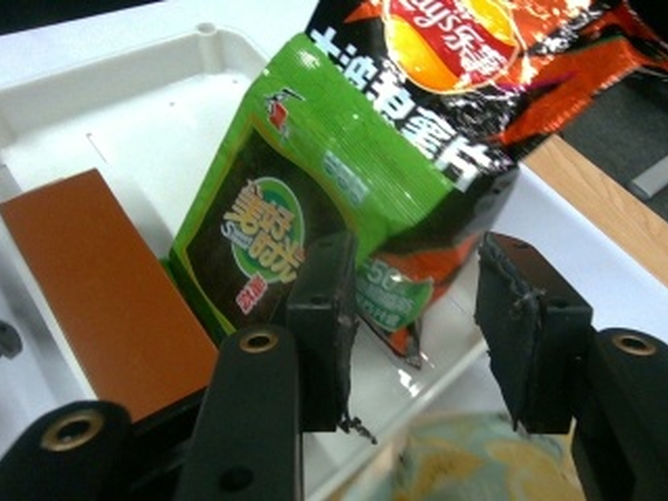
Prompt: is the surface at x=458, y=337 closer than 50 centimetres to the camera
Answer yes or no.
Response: Yes

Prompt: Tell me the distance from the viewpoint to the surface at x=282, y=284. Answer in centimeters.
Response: About 21.6 centimetres.

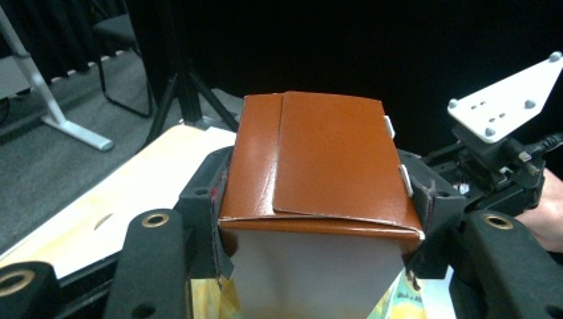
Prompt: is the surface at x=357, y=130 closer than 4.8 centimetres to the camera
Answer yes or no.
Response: No

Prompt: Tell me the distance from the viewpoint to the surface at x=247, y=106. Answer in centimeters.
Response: About 11.9 centimetres.

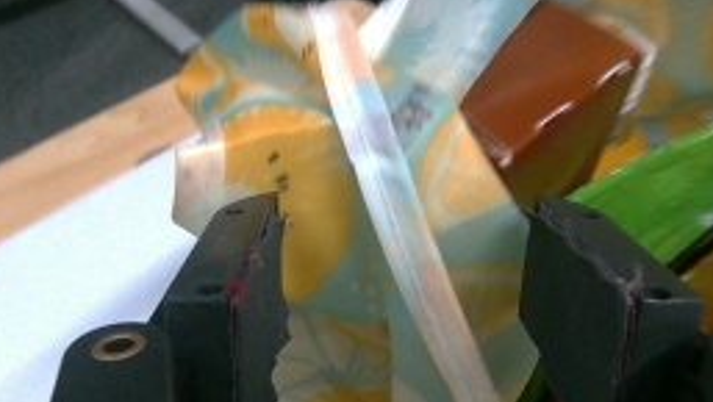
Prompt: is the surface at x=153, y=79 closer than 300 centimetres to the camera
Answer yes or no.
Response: Yes

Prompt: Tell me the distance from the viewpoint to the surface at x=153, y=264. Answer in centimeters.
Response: About 32.5 centimetres.

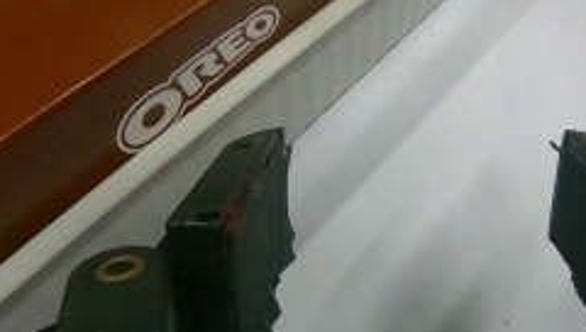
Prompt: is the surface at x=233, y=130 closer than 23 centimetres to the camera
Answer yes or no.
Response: Yes

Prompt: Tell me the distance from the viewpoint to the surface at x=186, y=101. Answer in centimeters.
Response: About 10.7 centimetres.

